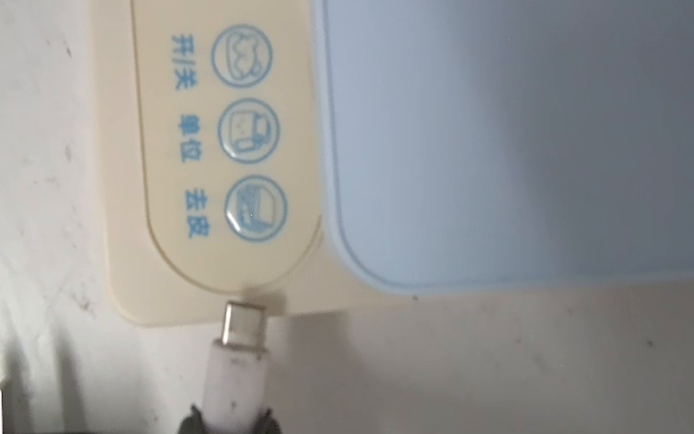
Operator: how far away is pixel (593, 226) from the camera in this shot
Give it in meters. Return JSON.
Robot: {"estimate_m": 0.098}
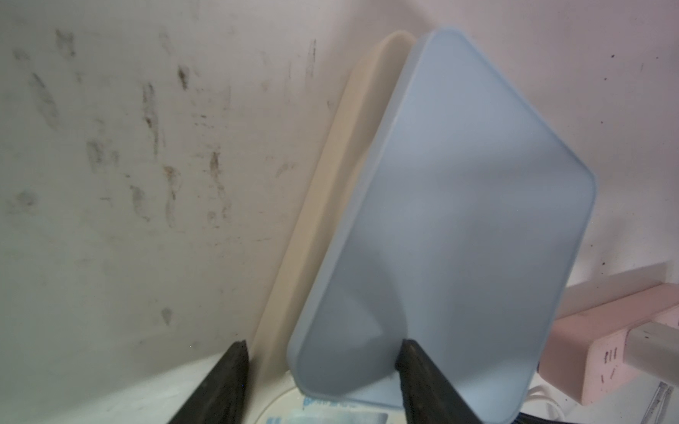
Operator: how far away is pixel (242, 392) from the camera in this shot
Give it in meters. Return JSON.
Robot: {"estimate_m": 0.086}
